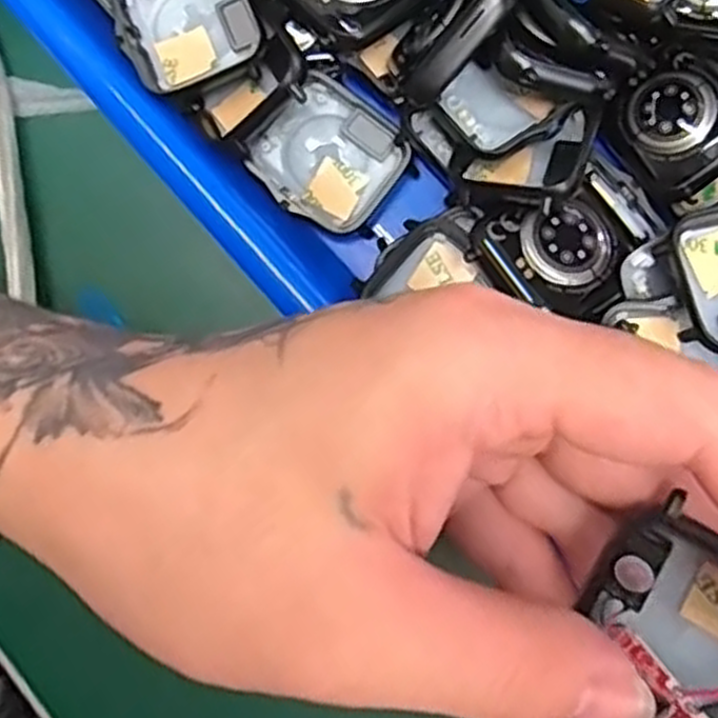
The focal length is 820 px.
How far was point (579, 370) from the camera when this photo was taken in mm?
135

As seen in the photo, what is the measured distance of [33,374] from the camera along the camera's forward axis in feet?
0.53

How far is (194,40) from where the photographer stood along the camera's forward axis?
23.5cm

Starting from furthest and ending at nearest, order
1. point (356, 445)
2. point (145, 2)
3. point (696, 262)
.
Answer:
point (145, 2), point (696, 262), point (356, 445)

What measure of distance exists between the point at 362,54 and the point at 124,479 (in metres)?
0.15

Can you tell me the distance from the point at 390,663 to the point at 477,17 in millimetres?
148

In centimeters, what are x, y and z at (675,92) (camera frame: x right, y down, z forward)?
(8.9, -7.5, 21.3)

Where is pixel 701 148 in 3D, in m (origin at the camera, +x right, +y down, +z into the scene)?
(0.094, -0.057, 0.210)

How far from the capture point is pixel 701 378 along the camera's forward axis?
13.4cm

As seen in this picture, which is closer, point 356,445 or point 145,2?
point 356,445

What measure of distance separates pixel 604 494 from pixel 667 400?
3.9 cm

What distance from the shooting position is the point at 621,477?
165mm

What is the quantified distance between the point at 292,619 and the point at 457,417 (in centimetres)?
3.9

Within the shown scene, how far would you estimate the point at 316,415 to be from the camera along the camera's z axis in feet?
0.45

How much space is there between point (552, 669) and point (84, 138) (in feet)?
0.68

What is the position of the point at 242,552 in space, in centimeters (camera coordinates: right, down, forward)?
(-1.7, 2.8, 14.1)

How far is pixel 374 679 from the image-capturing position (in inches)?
5.65

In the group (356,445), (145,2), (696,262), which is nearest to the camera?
(356,445)

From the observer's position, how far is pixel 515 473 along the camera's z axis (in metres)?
0.18

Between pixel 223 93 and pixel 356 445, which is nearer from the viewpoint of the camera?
pixel 356 445

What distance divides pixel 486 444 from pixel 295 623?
40 millimetres

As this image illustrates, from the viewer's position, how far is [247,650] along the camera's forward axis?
0.474ft
